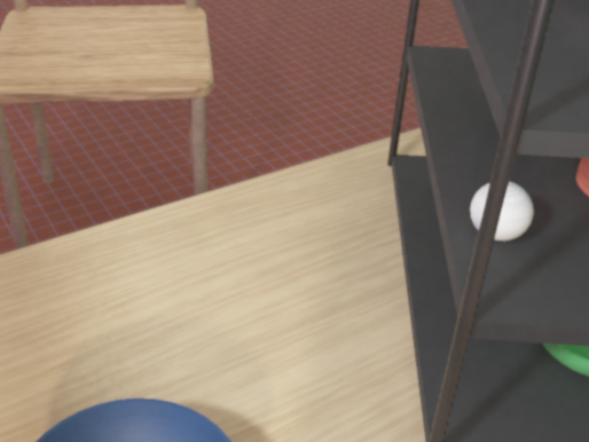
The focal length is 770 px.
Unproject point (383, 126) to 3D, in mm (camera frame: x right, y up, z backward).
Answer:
(261, 279, -2274)

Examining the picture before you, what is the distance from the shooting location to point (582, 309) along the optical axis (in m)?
0.509

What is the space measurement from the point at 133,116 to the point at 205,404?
5.707ft

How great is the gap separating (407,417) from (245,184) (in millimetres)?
354

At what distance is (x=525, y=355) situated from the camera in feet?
2.188

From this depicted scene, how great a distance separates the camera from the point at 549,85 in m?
0.456

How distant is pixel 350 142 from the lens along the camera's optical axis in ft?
7.185

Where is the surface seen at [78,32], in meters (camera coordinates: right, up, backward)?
(-0.457, 0.399, -1.602)

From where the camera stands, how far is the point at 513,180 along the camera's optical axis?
62.9 centimetres

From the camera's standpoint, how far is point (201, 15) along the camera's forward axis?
1707 mm

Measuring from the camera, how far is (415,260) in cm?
76.2

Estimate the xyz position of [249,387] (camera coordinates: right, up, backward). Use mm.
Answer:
(-38, -138, -641)

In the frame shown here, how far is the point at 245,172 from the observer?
203.9 cm

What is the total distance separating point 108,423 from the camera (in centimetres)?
55.8
